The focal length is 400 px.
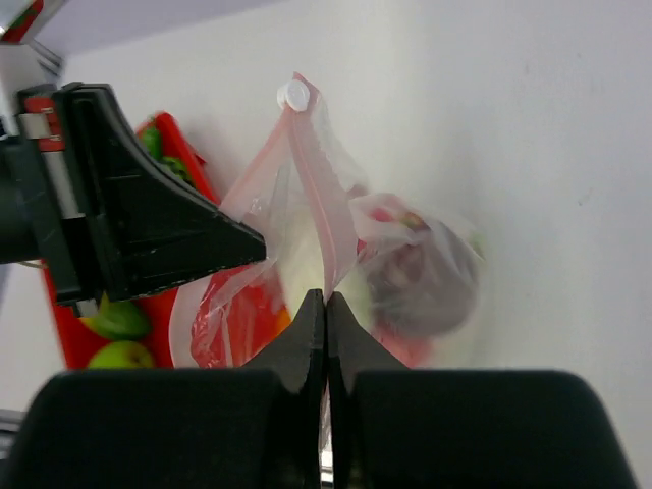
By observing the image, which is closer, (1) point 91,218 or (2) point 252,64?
(1) point 91,218

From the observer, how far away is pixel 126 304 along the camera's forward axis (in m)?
0.566

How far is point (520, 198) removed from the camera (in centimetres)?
47.1

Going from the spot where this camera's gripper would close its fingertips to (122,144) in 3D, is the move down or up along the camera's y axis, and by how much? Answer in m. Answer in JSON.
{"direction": "up", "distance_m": 0.066}

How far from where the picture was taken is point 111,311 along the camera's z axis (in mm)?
548

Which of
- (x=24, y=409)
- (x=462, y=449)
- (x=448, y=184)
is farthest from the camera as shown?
(x=24, y=409)

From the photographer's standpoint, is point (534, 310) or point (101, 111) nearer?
point (101, 111)

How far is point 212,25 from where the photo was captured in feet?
2.381

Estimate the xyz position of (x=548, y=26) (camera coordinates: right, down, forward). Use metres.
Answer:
(0.287, -0.291, 0.517)

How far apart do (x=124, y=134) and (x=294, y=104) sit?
0.081 m

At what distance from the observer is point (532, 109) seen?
1.623ft

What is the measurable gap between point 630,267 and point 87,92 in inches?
19.55

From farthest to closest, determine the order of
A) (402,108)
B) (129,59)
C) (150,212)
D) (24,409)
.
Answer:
1. (129,59)
2. (24,409)
3. (402,108)
4. (150,212)

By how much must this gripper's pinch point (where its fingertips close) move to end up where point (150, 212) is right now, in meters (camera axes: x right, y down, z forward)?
(-0.088, -0.038, 0.048)

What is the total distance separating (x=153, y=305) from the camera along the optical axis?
1.933ft

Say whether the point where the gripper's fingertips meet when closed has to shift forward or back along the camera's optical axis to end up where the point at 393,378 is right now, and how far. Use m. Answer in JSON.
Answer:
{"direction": "back", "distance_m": 0.115}

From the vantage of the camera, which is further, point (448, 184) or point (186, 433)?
point (448, 184)

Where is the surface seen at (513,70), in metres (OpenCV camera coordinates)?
(0.240, -0.233, 0.516)

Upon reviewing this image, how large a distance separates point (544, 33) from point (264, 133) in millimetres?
410

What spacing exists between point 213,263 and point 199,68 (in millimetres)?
606

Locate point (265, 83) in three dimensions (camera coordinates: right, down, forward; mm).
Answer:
(-105, -270, 646)

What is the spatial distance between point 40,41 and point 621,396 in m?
1.134

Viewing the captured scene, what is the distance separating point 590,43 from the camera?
49.4 centimetres

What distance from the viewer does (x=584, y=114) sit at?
1.553 ft

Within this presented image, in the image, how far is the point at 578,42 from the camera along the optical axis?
49.9 centimetres

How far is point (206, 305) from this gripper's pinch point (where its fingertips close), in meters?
0.118

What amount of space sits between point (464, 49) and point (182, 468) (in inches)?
24.65
